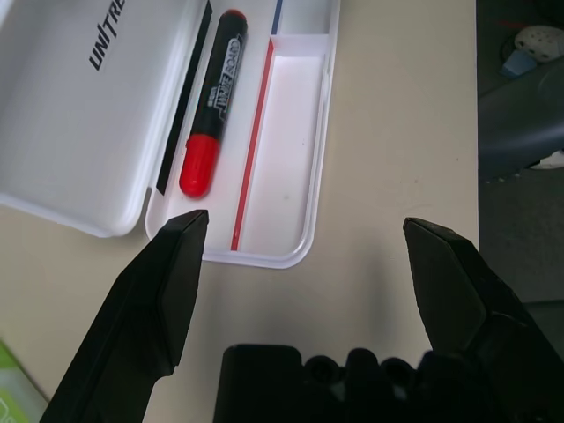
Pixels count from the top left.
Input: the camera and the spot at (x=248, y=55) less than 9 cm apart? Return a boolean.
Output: False
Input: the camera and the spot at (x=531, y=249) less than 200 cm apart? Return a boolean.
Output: True
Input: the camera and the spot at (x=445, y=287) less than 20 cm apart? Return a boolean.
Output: True
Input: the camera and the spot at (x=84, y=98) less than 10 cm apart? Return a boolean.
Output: False
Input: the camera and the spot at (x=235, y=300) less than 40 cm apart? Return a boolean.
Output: True
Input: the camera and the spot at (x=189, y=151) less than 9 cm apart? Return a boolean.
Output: False
